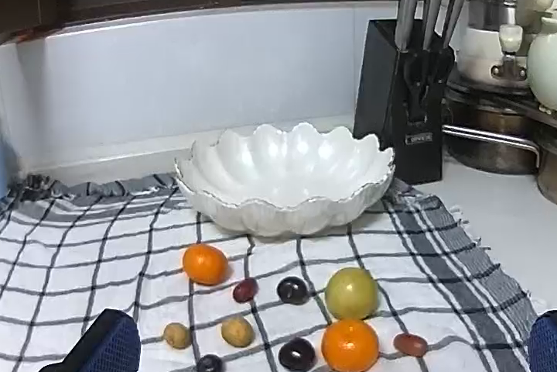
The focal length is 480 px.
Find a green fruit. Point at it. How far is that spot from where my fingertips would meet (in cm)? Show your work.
Where the fingertips would meet: pixel (338, 301), depth ≈ 12.9 cm
Green fruit: pixel (350, 295), depth ≈ 40.2 cm
Forward = object depth − fingertip depth = 40.2 − 12.9 = 27.3 cm
Right of the fingertips ≈ 1.3 cm
Down from the fingertips ≈ 7.1 cm
Total distance = √(forward² + right² + down²) = √(27.3² + 1.3² + 7.1²) = 28.2 cm
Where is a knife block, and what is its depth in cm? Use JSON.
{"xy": [402, 86], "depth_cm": 63.7}
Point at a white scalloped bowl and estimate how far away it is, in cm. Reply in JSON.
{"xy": [269, 184], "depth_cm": 69.2}
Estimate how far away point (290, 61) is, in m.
0.77
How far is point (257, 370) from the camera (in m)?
0.36
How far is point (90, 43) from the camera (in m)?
0.64
